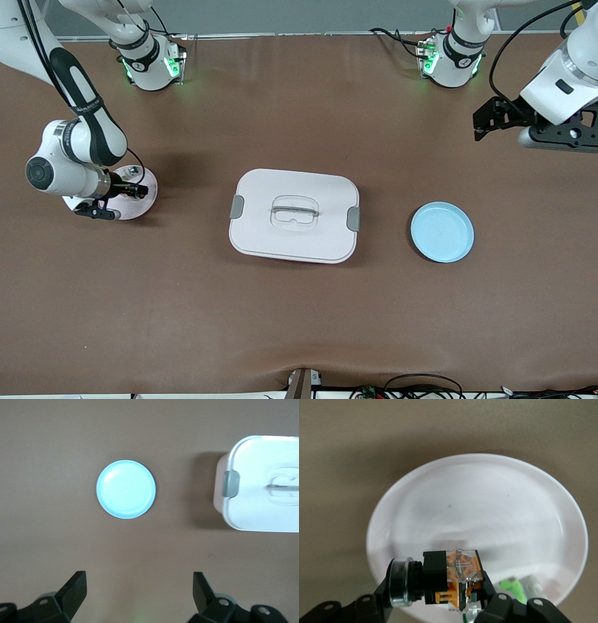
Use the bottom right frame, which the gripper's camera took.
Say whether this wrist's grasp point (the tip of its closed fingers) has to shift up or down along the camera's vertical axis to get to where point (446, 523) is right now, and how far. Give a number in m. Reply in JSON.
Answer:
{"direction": "up", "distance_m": 0.049}

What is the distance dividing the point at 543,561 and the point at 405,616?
0.176 m

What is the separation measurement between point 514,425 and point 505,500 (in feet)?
0.186

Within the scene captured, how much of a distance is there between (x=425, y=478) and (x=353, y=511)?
0.262 ft

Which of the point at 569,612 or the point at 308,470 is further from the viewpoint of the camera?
the point at 569,612

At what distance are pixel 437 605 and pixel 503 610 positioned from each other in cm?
12.4

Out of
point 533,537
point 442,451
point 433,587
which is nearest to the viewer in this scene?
point 433,587

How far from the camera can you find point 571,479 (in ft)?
0.467

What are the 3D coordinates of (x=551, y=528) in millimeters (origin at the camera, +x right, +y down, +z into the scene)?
(89, 15, 156)

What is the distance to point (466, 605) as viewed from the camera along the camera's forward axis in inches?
4.80

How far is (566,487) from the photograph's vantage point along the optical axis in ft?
0.477

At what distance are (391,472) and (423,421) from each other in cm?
4.9

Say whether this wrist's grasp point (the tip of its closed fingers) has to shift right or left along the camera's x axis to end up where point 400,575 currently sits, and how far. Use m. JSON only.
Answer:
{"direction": "left", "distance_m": 0.023}

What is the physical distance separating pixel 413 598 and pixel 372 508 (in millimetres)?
89

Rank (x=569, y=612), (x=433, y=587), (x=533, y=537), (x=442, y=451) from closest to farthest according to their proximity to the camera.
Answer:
(x=433, y=587), (x=442, y=451), (x=533, y=537), (x=569, y=612)

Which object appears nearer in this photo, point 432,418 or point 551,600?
point 432,418

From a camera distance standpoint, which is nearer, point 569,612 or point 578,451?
point 578,451

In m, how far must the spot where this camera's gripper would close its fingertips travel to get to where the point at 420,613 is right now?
0.063

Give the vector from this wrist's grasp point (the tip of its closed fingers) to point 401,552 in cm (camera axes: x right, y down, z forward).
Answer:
(-3.7, -1.9, 1.5)

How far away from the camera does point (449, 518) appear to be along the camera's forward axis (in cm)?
16.1

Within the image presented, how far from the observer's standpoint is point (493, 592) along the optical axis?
0.384 ft

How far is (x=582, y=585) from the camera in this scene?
18.5cm

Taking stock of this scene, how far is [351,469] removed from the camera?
0.152 metres

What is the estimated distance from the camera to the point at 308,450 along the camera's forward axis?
148 millimetres

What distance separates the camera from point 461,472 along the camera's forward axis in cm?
14.1

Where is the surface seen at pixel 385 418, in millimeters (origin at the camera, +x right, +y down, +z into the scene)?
(-48, -70, 134)

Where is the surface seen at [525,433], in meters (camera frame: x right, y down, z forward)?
(0.056, -0.057, 0.131)
